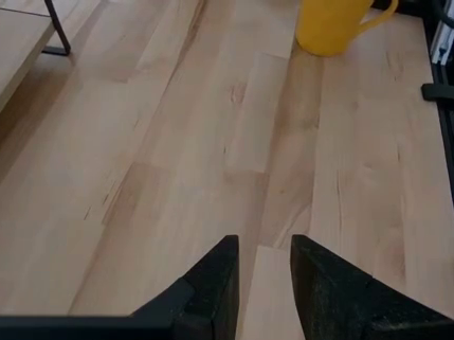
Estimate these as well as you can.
In gripper-forward terms, how far away is the yellow mug near (331, 17) from the tips? Give it in cm.
Answer: 36.9 cm
The gripper needs to line up with the yellow mug near (331, 17); what side-to-side move does that take? Give it in cm.
Answer: right 10.2 cm
How far is the handle near (366, 24) from where the fingertips are? Give it in cm.
Answer: 43.6 cm
Up or down relative to the camera picture to get the arm pointing at the yellow mug near (331, 17)?
Answer: up
